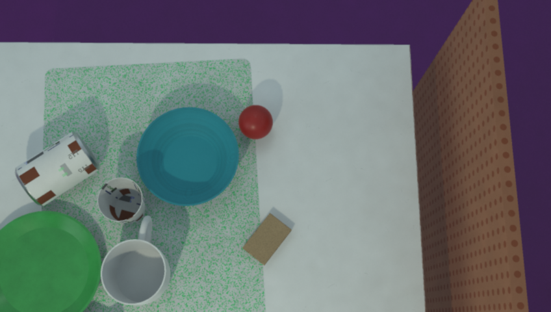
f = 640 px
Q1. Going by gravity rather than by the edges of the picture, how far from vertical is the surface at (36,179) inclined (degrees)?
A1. 75

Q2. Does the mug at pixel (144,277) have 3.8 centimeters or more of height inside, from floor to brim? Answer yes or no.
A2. Yes.

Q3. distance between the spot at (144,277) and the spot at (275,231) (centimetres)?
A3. 21.9

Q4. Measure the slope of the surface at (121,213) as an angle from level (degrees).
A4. 0

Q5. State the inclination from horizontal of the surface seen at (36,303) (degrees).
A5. 0

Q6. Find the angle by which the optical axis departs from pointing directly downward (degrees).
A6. 15

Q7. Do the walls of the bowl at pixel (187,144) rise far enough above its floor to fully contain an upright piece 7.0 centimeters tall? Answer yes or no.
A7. No.

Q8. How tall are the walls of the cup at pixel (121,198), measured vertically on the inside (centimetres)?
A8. 7.5

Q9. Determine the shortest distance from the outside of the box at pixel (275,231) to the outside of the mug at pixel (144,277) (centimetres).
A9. 11.7

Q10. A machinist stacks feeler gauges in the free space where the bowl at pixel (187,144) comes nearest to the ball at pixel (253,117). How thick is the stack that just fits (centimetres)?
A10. 1.6

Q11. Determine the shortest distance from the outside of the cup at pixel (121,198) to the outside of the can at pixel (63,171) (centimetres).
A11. 4.2

